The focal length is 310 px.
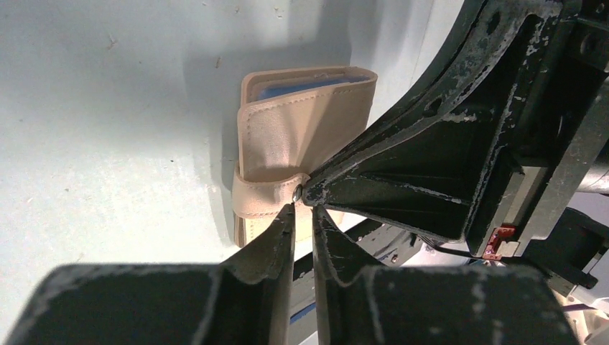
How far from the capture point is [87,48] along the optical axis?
0.302 feet

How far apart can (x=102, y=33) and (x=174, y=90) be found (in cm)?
2.8

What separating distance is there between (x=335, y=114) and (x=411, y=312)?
12.8cm

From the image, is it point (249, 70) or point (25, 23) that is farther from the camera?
point (249, 70)

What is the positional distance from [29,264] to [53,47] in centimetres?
8.1

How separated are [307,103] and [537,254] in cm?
31.8

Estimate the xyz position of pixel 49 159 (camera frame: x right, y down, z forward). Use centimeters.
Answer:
(-8.5, -0.4, 10.1)

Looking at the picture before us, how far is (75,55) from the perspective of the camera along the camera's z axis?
9.1 cm

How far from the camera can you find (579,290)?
0.959 ft

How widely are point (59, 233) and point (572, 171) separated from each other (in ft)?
0.604

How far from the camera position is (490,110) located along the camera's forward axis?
0.365 feet

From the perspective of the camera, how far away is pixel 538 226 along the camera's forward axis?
11.8cm

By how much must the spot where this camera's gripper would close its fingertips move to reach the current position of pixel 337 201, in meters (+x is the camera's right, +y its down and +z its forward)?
(0.018, -0.004, 0.009)

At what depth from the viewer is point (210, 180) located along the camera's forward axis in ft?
0.479

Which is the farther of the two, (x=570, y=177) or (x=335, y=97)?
(x=335, y=97)

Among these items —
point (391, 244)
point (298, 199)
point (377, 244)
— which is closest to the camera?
point (298, 199)

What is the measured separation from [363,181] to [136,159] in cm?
9.8

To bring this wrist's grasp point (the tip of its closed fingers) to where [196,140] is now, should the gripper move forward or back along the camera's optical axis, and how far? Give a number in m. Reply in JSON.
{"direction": "back", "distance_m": 0.019}

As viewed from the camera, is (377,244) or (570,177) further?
(377,244)

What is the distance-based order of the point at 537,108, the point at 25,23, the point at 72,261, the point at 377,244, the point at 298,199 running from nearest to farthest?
the point at 25,23
the point at 537,108
the point at 72,261
the point at 298,199
the point at 377,244

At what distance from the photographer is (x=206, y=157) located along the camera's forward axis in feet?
0.452

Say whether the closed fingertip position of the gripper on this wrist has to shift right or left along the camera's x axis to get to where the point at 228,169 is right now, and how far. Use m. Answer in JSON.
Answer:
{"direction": "left", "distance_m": 0.036}

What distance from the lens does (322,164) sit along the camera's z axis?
161mm

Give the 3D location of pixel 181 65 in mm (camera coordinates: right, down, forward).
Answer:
(-45, -39, 111)

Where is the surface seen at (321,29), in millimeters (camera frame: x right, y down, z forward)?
(7, -65, 141)

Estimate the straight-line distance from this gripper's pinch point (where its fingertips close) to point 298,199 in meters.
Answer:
0.016

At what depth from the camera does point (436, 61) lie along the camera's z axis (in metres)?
0.137
